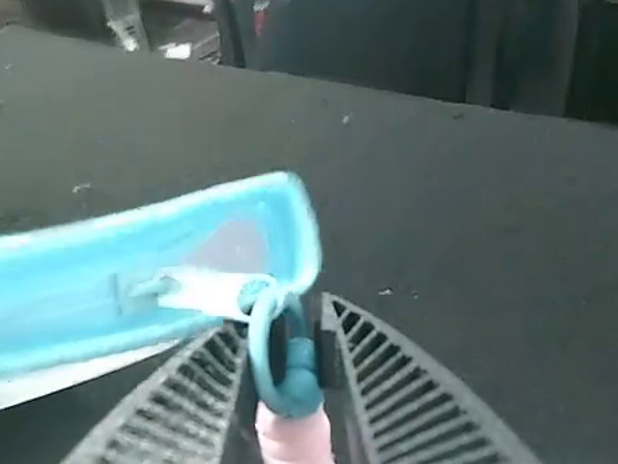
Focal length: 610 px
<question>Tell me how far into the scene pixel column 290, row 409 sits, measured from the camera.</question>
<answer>12.0 cm</answer>
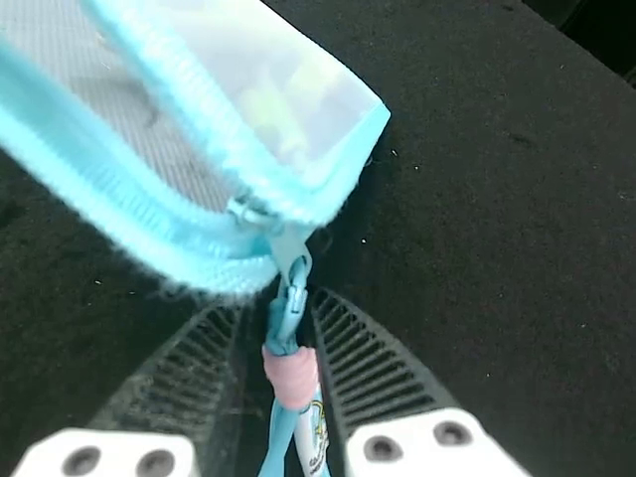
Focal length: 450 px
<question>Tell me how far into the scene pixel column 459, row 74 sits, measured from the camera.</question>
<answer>29.5 cm</answer>
